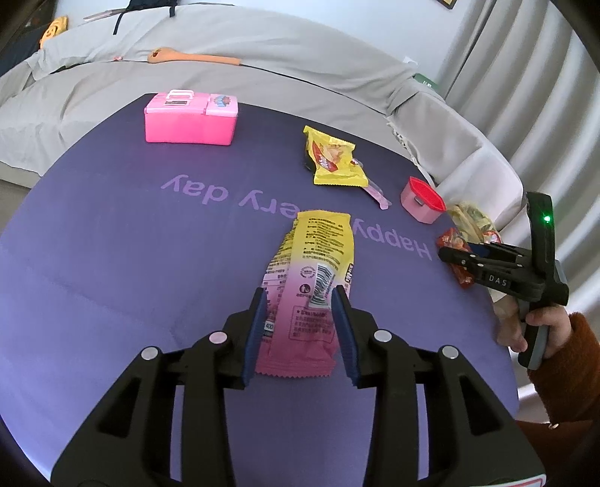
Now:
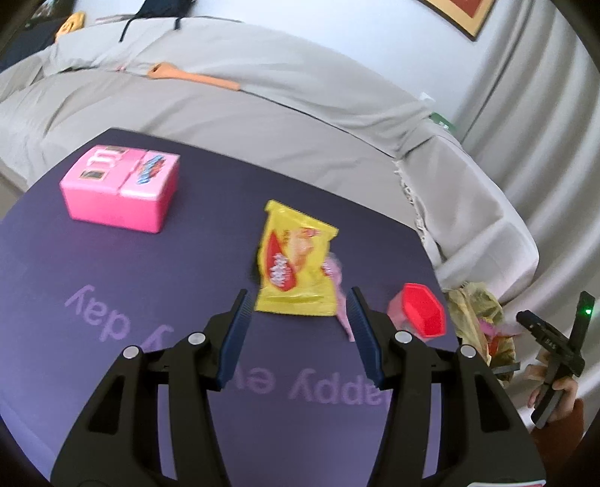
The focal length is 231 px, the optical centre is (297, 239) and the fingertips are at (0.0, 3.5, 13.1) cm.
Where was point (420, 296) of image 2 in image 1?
[423, 188]
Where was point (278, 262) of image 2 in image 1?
[321, 158]
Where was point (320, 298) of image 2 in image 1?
[355, 175]
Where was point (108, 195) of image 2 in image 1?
[195, 114]
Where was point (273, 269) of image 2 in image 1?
[320, 161]
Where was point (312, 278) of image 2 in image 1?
[348, 166]
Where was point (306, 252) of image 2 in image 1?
[339, 154]
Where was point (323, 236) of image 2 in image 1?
[347, 147]
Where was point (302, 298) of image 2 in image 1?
[344, 176]
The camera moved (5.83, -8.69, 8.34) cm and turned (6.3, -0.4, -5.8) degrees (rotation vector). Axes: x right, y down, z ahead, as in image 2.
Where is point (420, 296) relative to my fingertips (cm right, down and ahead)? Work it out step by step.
In image 1: (423, 188)
Lens distortion: too large to triangulate
Depth ≈ 23.3 cm
Right of the camera ≈ 14.2 cm
Down from the camera ≈ 6.6 cm
Offset = (right, down, depth) − fingertips = (14.2, 6.6, 23.3) − (0.0, 3.5, 13.1) = (14.2, 3.1, 10.2) cm
Would closing now pinch that exact spot? no
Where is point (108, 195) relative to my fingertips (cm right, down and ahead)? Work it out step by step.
In image 1: (195, 114)
Lens distortion: too large to triangulate
Depth ≈ 13.9 cm
Right of the camera ≈ -15.4 cm
Down from the camera ≈ -3.6 cm
Offset = (right, down, depth) − fingertips = (-15.4, -3.6, 13.9) − (0.0, 3.5, 13.1) = (-15.4, -7.1, 0.8) cm
Would closing now pinch that exact spot? no
